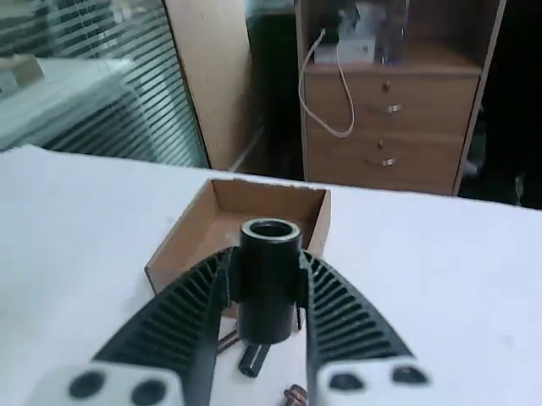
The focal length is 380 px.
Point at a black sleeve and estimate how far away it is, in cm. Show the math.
Location: (269, 292)
Edges: (239, 296), (298, 299)
Span in pixels = sqrt((298 - 239)^2 + (299 - 296)^2) = 59 px
Real span ≈ 2.1 cm
Depth = focal length * real span / span in pixels = 380 * 2.1 / 59 = 13.5 cm
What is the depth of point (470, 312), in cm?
35.3
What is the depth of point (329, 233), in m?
0.454
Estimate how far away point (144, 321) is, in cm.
9.5
